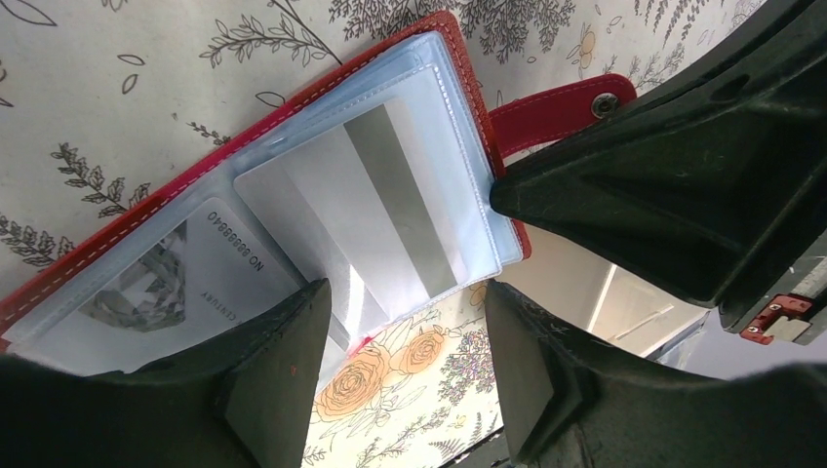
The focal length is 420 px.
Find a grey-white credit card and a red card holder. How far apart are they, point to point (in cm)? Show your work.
Grey-white credit card: pixel (345, 199), depth ~ 13.6 cm
Red card holder: pixel (546, 116), depth ~ 15.3 cm
Gap in the image plane ~ 7.8 cm
Depth gap = 15.3 - 13.6 = 1.7 cm
Straight-line distance = sqrt(gap in the image plane**2 + depth gap**2) = sqrt(7.8**2 + 1.7**2) = 8.0 cm
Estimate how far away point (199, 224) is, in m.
0.115
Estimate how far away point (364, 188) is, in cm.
13.6
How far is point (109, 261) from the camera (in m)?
0.107
